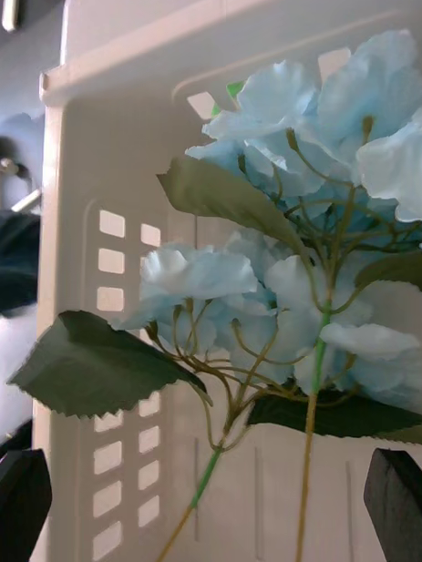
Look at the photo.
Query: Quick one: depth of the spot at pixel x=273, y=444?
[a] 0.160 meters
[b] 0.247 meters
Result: b
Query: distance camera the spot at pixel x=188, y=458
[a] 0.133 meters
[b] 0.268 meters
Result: b
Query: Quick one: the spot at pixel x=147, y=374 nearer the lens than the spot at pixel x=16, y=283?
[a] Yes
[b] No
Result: a
